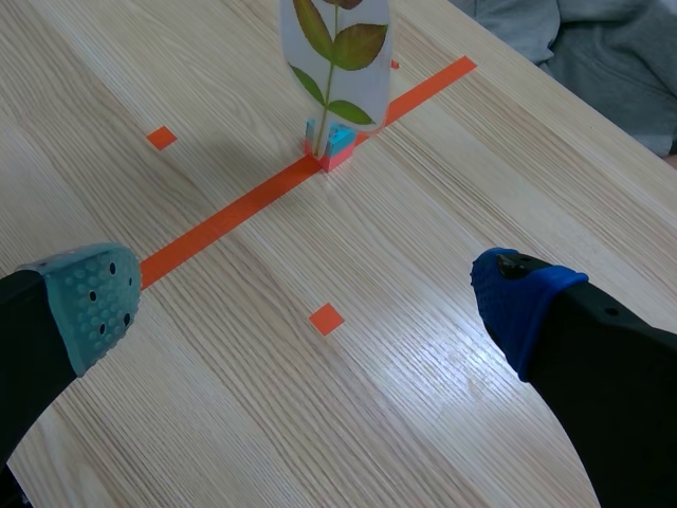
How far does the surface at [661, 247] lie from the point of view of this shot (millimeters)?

393

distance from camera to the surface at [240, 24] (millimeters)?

443

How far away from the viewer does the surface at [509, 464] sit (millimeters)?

288

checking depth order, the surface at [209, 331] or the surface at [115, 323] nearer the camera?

surface at [115, 323]

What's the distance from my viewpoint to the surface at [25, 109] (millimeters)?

357

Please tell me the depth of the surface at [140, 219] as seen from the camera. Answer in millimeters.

328

